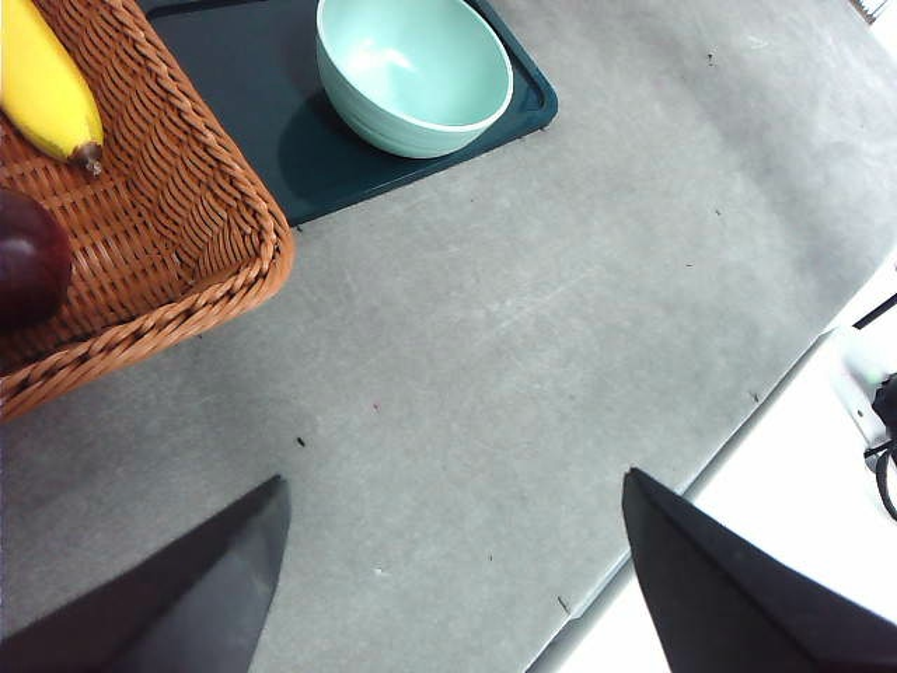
### To centre the banana in the photo, should the banana be slid left or right, as seen from the camera?
right

### After a quarter turn to the left, which edge would the wicker basket @ (182, 239) be closer to, the bottom or top?
bottom

### Would a gripper starting at the left edge of the image have less or more risk of hitting the black tray @ (244, 52) than one at the right edge?
more

